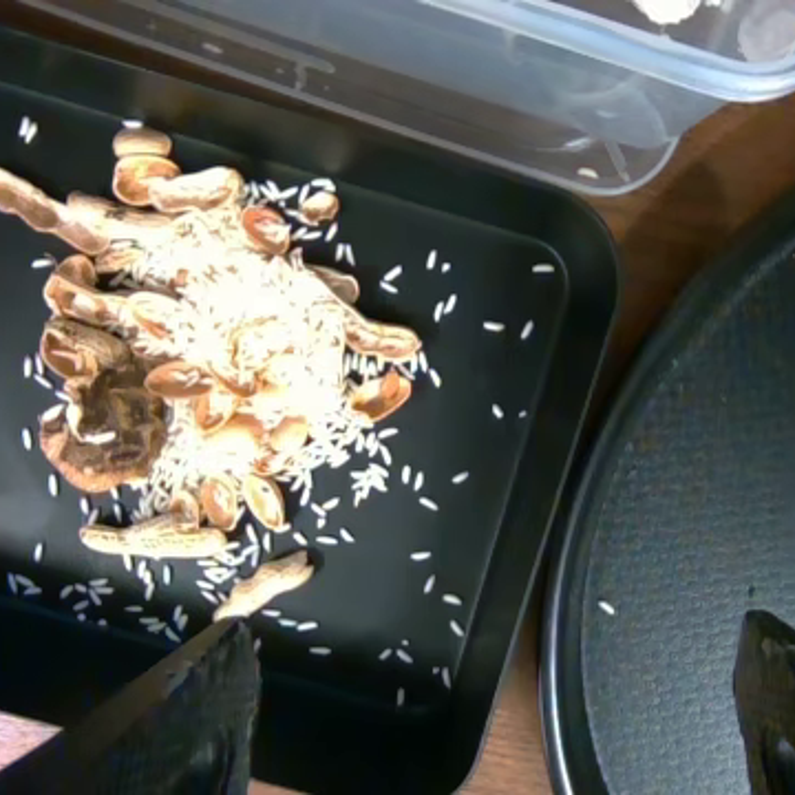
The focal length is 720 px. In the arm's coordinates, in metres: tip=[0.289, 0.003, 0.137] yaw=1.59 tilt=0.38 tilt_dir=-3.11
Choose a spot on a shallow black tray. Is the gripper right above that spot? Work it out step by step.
Shallow black tray: at (524, 420)
Going straight down, the gripper lands at: (501, 466)
Offset right in the picture ≈ 0.007 m
Offset up in the picture ≈ 0.016 m
Picture right, in the arm's axes = (cos(yaw), sin(yaw)) = (cos(1.59), sin(1.59)) = (-0.019, 1.000)
Picture up, in the arm's axes = (-sin(yaw), cos(yaw)) = (-1.000, -0.019)
Move = offset right * picture right + offset up * picture up = 0.007 * (-0.019, 1.000) + 0.016 * (-1.000, -0.019) = (-0.016, 0.007) m
Goal = tip + move = (0.289, 0.003) + (-0.016, 0.007) = (0.273, 0.010) m
Length of the move = sqrt((-0.016)^2 + 0.007^2) = 0.017 m
Lined up (within 0.02 m)? 0.017 < 0.02, so yes
